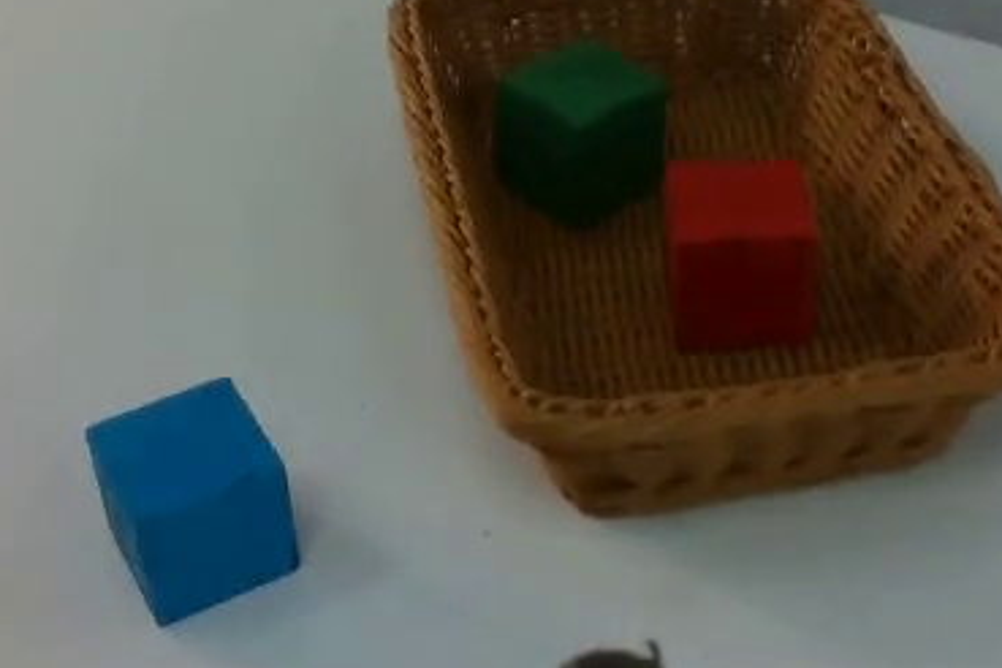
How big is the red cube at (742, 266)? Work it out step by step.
Real span ≈ 6.6 cm
Opposite edges: (742, 164), (742, 346)
Span in the image = 346 − 164 = 182 px
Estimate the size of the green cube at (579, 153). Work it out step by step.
Real span ≈ 7.5 cm
Opposite edges: (576, 226), (584, 42)
Span in the image = √((584 − 576)² + (226 − 42)²) = 184 px
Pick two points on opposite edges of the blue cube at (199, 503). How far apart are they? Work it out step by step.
Real span ≈ 6.6 cm
Opposite edges: (159, 402), (235, 593)
Span in the image = √((235 − 159)² + (593 − 402)²) = 206 px
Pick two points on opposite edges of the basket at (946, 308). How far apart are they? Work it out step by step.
Real span ≈ 19.7 cm
Opposite edges: (444, 265), (980, 158)
Span in the image = √((980 − 444)² + (265 − 158)²) = 547 px
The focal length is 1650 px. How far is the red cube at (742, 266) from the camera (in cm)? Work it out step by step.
Depth = focal length × real span ÷ span in the image = 1650 × 6.6 ÷ 182 = 59.8 cm
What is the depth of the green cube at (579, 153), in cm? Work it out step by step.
Depth = focal length × real span ÷ span in the image = 1650 × 7.5 ÷ 184 = 67.3 cm
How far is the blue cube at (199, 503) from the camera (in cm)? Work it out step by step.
Depth = focal length × real span ÷ span in the image = 1650 × 6.6 ÷ 206 = 52.9 cm
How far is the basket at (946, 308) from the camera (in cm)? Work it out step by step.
Depth = focal length × real span ÷ span in the image = 1650 × 19.7 ÷ 547 = 59.4 cm
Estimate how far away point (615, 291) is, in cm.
63.0
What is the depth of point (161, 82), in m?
0.770
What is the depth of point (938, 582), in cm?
53.1
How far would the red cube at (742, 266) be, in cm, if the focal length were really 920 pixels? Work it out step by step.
Depth = focal length × real span ÷ span in the image = 920 × 6.6 ÷ 182 = 33.4 cm
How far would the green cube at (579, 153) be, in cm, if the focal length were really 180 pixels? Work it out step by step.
Depth = focal length × real span ÷ span in the image = 180 × 7.5 ÷ 184 = 7.3 cm
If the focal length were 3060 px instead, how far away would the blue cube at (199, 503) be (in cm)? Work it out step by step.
Depth = focal length × real span ÷ span in the image = 3060 × 6.6 ÷ 206 = 98.0 cm
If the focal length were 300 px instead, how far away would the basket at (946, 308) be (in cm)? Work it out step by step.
Depth = focal length × real span ÷ span in the image = 300 × 19.7 ÷ 547 = 10.8 cm
